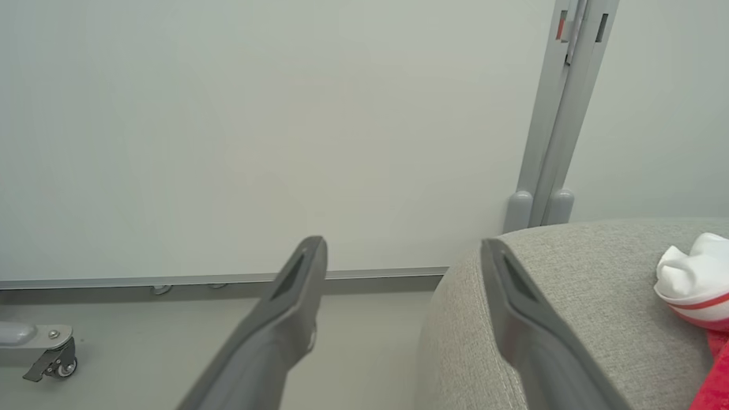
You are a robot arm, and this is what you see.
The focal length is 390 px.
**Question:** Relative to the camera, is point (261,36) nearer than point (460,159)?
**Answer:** yes

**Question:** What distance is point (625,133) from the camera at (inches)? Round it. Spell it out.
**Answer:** twenty-two inches

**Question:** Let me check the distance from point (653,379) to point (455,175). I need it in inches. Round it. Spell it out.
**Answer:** seventeen inches

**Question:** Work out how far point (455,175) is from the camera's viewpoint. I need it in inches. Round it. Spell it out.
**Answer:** twenty-four inches

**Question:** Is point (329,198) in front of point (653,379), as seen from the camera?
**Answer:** no

